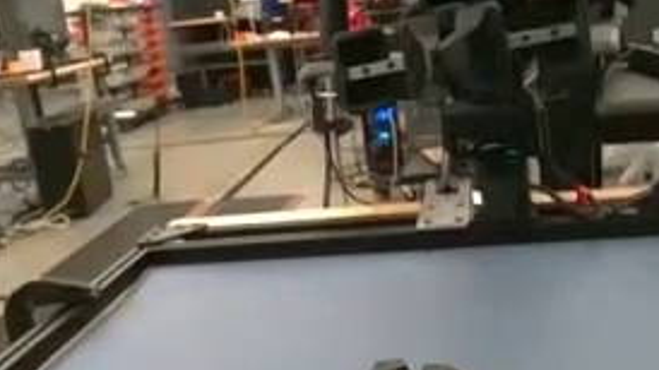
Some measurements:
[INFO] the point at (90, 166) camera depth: 3.67 m
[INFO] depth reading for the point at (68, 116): 3.82 m
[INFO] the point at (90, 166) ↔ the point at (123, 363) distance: 3.33 m
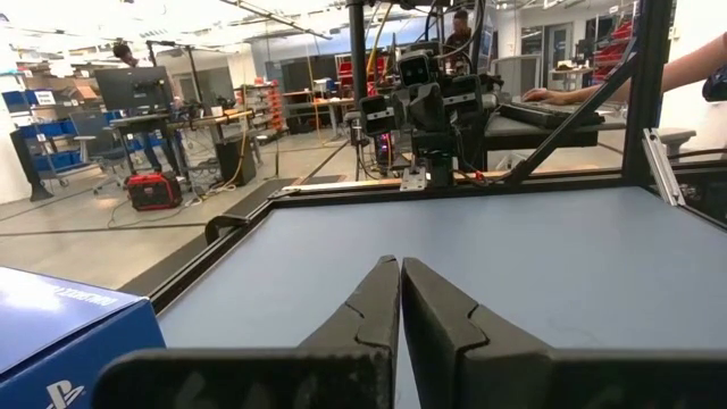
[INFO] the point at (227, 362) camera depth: 0.03 m
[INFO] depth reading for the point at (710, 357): 0.04 m
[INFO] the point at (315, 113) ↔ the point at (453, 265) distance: 4.13 m
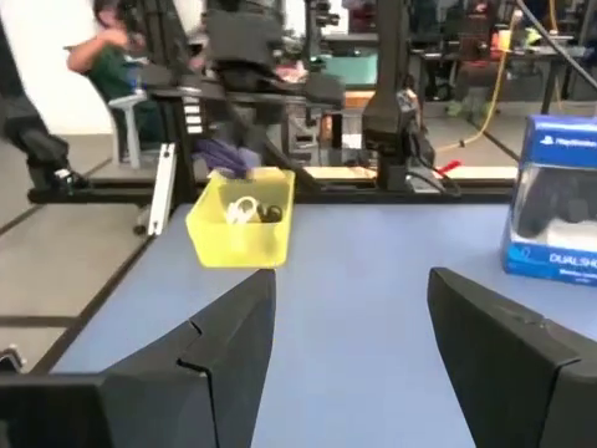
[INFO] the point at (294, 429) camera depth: 0.31 m
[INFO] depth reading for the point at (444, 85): 3.71 m
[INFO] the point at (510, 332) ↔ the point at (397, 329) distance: 0.35 m
